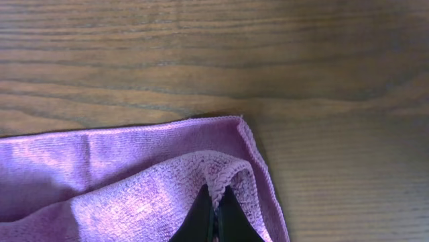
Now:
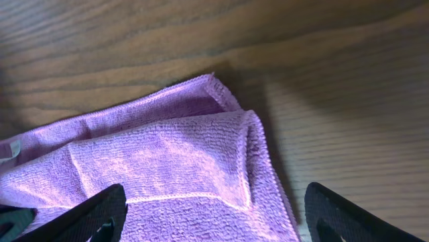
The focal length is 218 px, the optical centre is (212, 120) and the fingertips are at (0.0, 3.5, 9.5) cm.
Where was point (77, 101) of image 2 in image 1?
[82, 113]
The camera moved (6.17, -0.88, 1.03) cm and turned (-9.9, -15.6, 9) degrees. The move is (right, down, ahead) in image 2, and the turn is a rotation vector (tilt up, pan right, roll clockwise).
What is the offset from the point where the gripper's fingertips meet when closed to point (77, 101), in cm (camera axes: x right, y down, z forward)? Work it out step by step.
Same point in image 1: (82, 113)
Lens distortion: small
Without the rotation = (82, 113) rotated by (9.9, 15.6, -9) degrees = (149, 92)
Disparity in x = 149 − 77 = 72 px
Pixels from centre = 149 − 212 = -63 px
Depth = (focal length × move right − pixels from centre × move ahead) ÷ disparity = (218 × 6.17 − (-63) × 1.03) ÷ 72 = (1345.06 − (-64.89)) ÷ 72 = 1409.95 ÷ 72 = 19.6 cm
Right of the camera ≈ -12.3 cm
Down from the camera ≈ -1.7 cm
From the fingertips = (right, down, depth) − fingertips = (-12.3, -1.7, 19.6) − (0.0, 3.5, 9.5) = (-12.3, -5.2, 10.1) cm
If I closed now, would that point be between the fingertips? no
